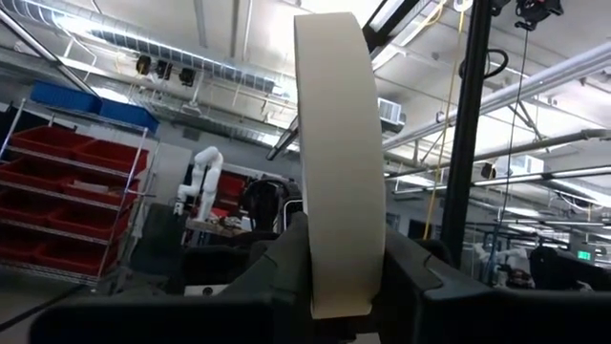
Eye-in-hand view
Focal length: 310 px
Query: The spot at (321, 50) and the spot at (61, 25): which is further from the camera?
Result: The spot at (61, 25) is further away.
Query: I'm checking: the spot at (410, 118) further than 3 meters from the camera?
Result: yes
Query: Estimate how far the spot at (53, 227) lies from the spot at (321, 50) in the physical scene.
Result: Somewhere around 3.66 meters.
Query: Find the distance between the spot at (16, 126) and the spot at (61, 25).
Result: Roughly 1.18 meters in a straight line.
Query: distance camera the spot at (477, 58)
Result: About 0.64 meters.
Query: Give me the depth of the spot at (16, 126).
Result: It's 3.03 meters away.
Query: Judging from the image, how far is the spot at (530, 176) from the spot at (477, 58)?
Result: Straight line: 4.60 meters.
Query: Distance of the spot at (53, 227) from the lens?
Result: 2.83 meters, roughly.
